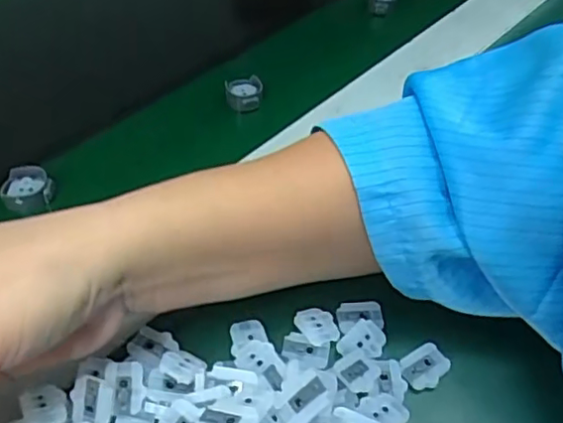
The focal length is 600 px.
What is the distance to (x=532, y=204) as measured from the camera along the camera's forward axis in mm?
249

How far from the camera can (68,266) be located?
7.87 inches

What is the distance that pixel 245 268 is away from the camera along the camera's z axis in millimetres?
252

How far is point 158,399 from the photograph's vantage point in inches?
10.05

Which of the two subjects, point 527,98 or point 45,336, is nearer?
point 45,336

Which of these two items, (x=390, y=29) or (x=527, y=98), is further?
(x=390, y=29)

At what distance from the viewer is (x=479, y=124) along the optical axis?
0.854 feet

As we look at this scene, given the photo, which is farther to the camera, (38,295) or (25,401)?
(25,401)

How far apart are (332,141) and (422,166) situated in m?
0.041

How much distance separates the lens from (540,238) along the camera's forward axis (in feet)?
0.825

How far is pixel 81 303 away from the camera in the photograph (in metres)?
0.204

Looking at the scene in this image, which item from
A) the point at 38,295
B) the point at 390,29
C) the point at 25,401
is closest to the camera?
the point at 38,295

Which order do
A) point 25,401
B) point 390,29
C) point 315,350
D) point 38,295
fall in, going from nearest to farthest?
point 38,295 → point 25,401 → point 315,350 → point 390,29

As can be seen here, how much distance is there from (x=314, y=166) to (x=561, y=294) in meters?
0.119

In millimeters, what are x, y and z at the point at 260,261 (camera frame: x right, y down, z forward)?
(-9, 21, 253)

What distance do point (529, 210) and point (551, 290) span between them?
3.8 cm

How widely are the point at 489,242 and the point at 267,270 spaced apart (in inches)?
3.74

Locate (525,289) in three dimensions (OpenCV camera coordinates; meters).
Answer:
(0.106, 0.034, 0.261)

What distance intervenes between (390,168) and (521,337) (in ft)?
0.345

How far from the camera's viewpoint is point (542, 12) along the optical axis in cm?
50.9

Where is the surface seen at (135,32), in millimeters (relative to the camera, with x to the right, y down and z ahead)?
(-296, -363, 1223)

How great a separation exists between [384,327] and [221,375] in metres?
0.084

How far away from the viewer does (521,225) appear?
0.251 meters
